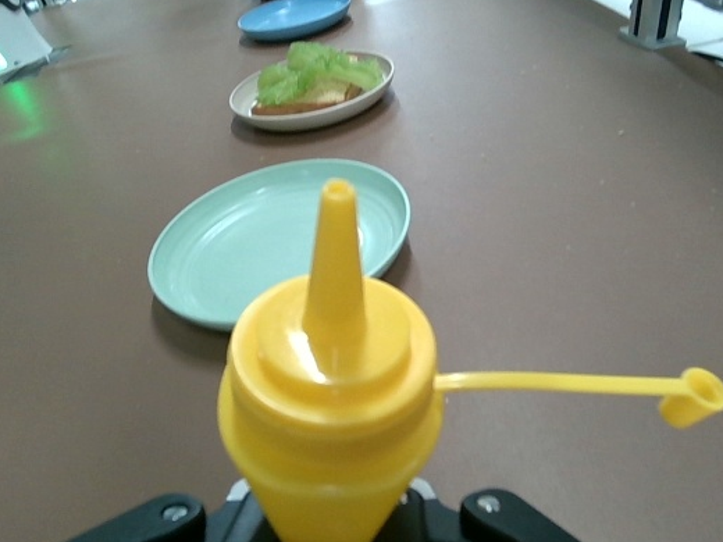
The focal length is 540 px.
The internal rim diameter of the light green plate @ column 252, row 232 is 18.4 centimeters.
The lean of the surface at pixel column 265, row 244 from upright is 89 deg.
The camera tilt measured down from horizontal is 39 deg.
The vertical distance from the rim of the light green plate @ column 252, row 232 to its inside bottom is 2.2 centimeters.
